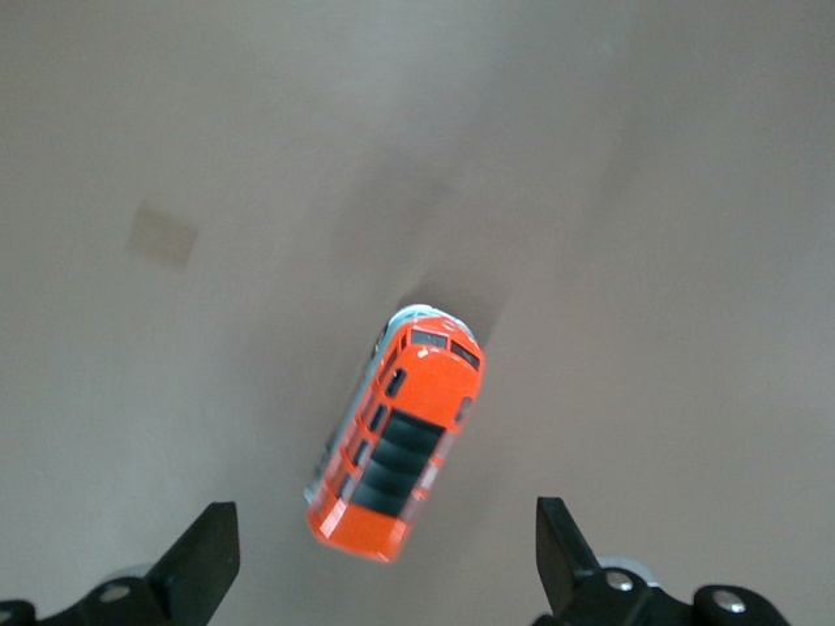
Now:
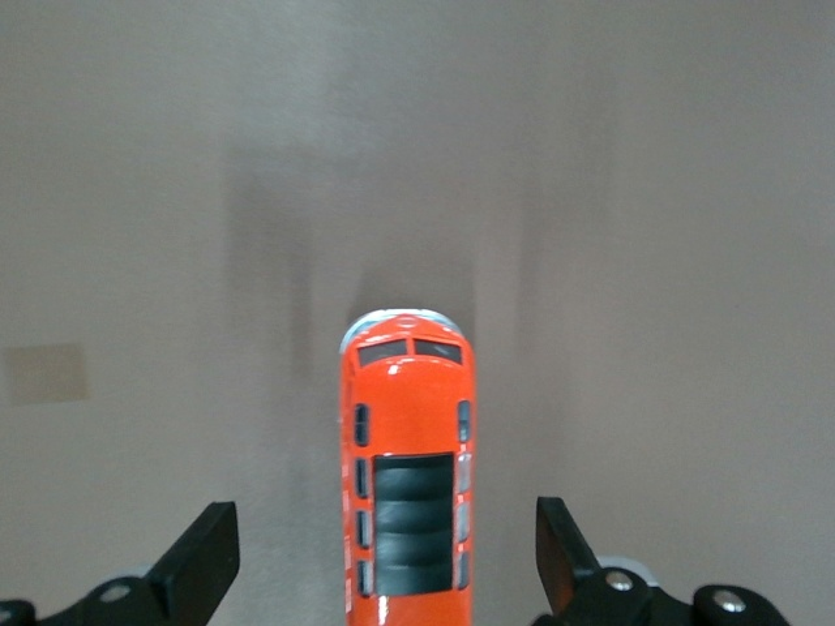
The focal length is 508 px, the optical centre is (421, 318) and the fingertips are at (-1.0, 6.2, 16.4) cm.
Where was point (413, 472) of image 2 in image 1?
[413, 429]
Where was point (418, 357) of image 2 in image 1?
[450, 354]
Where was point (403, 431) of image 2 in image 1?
[420, 400]
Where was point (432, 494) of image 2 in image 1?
[419, 450]
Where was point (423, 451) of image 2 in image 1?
[426, 419]
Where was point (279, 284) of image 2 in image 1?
[367, 253]
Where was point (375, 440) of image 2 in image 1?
[399, 397]
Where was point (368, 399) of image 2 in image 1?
[407, 368]
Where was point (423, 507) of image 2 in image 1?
[408, 456]
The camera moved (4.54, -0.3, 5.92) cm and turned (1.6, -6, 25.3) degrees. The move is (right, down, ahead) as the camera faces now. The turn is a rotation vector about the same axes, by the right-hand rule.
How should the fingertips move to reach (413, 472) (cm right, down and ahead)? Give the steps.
Match in image 1: (413, 429)
Lens distortion: small
With the camera's turn undone = (413, 429) rotated by (-1.6, 6, -25.3) degrees = (517, 426)
Disparity in x = 517 - 413 = 104 px
Pixels from centre = 517 - 421 = 96 px
Depth = (focal length × move right - pixels from centre × move ahead) / disparity = (508 × 4.54 - 96 × 5.92) / 104 = (2306.32 - 568.32) / 104 = 1738 / 104 = 16.7 cm
Right of the camera = (x - centre x) × depth / focal length = (413 - 421) × 16.7 / 508 = -0.3 cm
Down from the camera = (y - centre y) × depth / focal length = (472 - 318) × 16.7 / 508 = 5.1 cm
Offset = (right, down, depth) - fingertips = (-0.3, 5.1, 16.7) - (-1.0, 6.2, 16.4) = (0.7, -1.1, 0.3) cm
Would closing now pinch that exact spot? maybe
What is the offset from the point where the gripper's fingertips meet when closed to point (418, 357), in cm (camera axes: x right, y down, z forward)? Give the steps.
Match in image 1: (450, 354)
Lens distortion: small
With the camera's turn undone = (450, 354) rotated by (-1.6, 6, -25.3) degrees = (518, 341)
Disparity in x = 518 - 418 = 100 px
Pixels from centre = 518 - 421 = 97 px
Depth = (focal length × move right - pixels from centre × move ahead) / disparity = (508 × 4.54 - 97 × 5.92) / 100 = (2306.32 - 574.24) / 100 = 1732.08 / 100 = 17.3 cm
Right of the camera = (x - centre x) × depth / focal length = (418 - 421) × 17.3 / 508 = -0.1 cm
Down from the camera = (y - centre y) × depth / focal length = (357 - 318) × 17.3 / 508 = 1.3 cm
Offset = (right, down, depth) - fingertips = (-0.1, 1.3, 17.3) - (-1.0, 6.2, 16.4) = (0.9, -4.9, 0.9) cm
Would closing now pinch that exact spot? no
